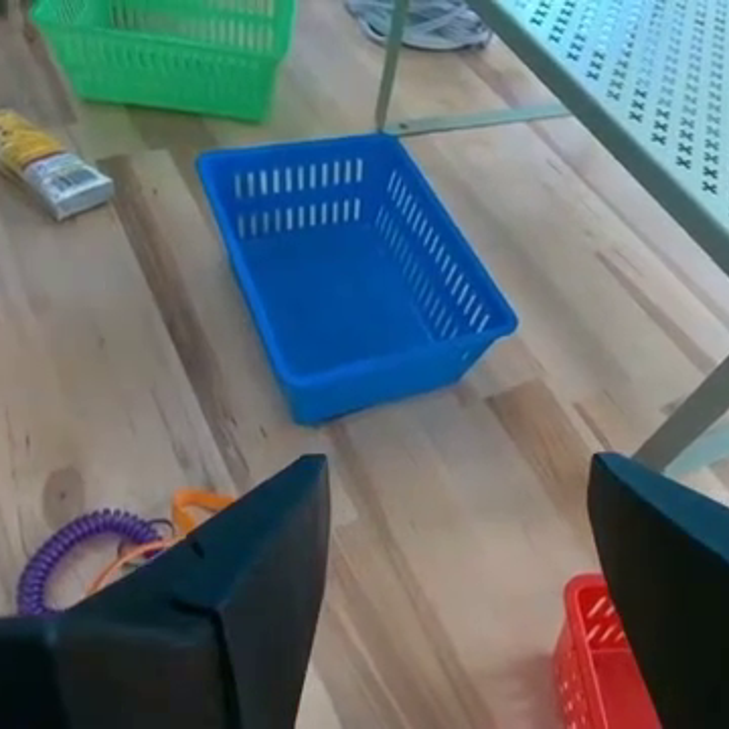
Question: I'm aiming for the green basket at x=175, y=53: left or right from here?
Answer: Left

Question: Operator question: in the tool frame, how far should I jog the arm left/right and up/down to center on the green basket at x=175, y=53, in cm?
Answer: Left 16.2 cm and up 9.5 cm

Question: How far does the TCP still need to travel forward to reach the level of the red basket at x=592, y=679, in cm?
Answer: ~6.9 cm

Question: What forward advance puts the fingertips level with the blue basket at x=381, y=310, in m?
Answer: ~0.257 m

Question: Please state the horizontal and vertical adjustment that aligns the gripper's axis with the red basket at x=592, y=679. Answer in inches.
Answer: Right 1.9 in and down 4.6 in

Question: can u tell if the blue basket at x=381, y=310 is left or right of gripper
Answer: Left

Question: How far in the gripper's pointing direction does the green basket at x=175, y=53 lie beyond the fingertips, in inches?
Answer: ~14.3 in

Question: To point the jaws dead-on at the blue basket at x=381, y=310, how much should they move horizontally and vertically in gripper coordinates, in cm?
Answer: Left 2.8 cm and down 4.5 cm

